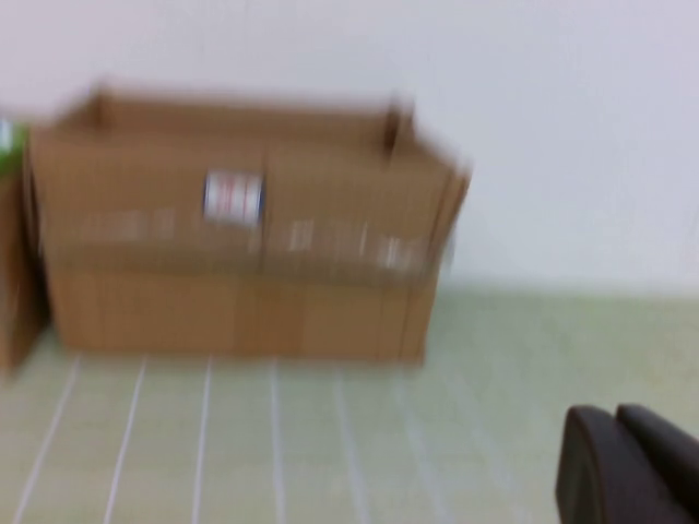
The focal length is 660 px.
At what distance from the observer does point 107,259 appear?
18.49 inches

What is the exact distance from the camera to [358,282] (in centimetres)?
49.4

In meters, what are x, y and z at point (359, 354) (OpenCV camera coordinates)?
(0.010, 0.062, 0.534)

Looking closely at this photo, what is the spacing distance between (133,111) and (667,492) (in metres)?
0.590

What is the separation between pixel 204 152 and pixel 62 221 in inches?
4.34

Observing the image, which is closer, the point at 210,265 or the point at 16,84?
the point at 210,265

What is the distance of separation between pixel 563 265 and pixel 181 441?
1.501 feet

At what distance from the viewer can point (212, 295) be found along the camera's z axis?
1.620 feet

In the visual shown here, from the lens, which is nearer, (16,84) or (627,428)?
(627,428)

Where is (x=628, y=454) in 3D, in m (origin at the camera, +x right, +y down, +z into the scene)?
(0.040, 0.025, 0.095)

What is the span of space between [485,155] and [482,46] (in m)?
0.103

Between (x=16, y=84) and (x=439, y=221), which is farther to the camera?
(x=16, y=84)

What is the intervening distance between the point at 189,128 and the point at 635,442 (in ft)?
1.866

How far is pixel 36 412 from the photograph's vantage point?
45.8 centimetres

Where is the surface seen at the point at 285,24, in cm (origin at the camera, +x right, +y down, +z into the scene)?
(-5.4, -22.3, 58.9)

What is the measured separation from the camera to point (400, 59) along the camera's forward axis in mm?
609

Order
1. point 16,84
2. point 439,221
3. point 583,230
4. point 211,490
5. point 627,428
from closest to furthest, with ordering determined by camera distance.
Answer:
1. point 627,428
2. point 211,490
3. point 439,221
4. point 16,84
5. point 583,230

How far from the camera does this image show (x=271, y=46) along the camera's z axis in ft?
1.956

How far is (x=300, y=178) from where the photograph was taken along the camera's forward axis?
1.457ft

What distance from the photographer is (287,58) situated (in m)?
0.602

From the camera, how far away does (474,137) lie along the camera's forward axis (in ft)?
2.121

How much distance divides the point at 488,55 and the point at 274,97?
201mm

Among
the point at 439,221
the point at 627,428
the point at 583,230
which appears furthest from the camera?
the point at 583,230
